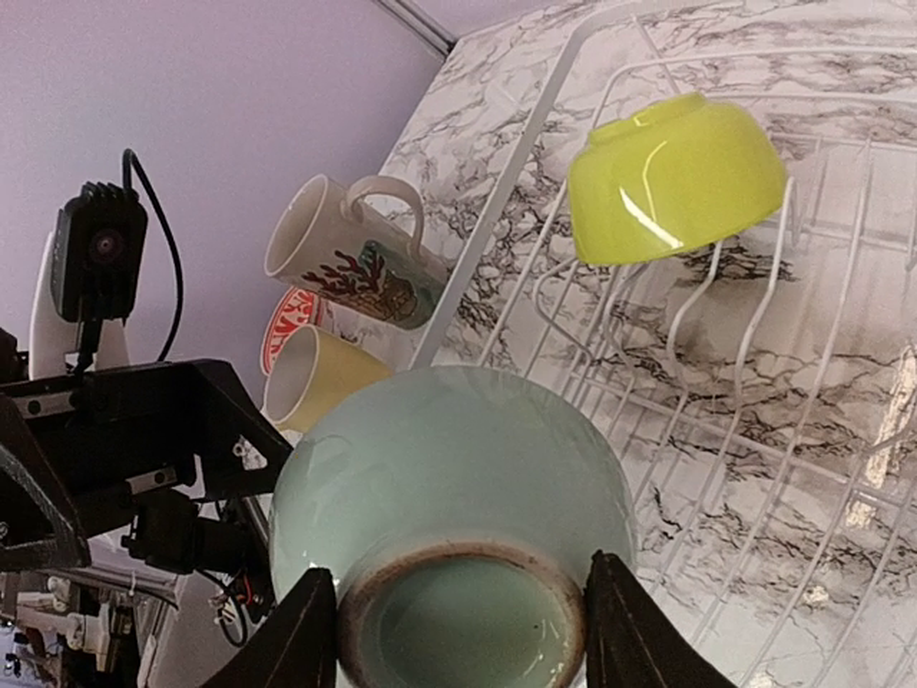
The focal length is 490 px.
Operator: The cream mug located at (335, 250) width (millimeters)? Format: JSON
Robot: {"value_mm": 151}
Operator: So how far away from us is the yellow mug located at (320, 369) in this picture (millimeters)? Format: JSON
Robot: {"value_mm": 334}
Operator: what's the real distance the cream mug located at (335, 250) to the rack located at (581, 351)
Report lengths in millimeters. Format: JSON
Robot: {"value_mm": 190}
